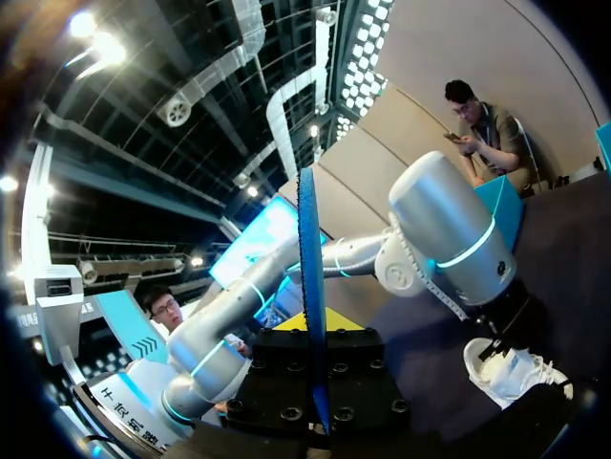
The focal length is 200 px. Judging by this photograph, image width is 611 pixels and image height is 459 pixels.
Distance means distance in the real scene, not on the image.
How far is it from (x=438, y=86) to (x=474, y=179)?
81.8 centimetres

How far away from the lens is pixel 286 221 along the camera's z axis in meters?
1.902

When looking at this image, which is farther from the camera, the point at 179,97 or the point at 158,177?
the point at 158,177

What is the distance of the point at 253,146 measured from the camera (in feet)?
19.217

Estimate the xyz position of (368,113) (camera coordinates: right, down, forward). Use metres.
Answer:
(0.649, -1.620, 2.273)

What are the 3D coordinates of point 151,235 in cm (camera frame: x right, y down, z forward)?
(-522.5, 1.5, 465.5)

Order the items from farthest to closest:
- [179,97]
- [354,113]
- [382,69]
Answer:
[354,113] → [179,97] → [382,69]

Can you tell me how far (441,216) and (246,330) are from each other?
2.494 meters

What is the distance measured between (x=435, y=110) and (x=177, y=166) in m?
5.817

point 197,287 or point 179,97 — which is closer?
point 179,97

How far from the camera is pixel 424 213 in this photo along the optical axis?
189mm

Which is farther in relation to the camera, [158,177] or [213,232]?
[213,232]

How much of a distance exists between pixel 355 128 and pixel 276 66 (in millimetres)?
3639

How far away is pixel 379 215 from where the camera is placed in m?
2.301

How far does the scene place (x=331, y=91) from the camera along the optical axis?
5.467 metres

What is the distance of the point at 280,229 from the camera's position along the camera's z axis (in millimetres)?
1886

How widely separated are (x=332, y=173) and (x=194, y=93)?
297.3 cm

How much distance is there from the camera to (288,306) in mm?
2237

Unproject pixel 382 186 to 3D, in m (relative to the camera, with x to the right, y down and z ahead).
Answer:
(0.768, -0.586, 2.319)

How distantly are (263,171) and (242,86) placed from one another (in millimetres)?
3532

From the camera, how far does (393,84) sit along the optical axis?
1443mm

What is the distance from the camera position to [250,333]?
2.136m

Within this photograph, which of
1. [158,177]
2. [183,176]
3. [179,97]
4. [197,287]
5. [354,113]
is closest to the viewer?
[179,97]
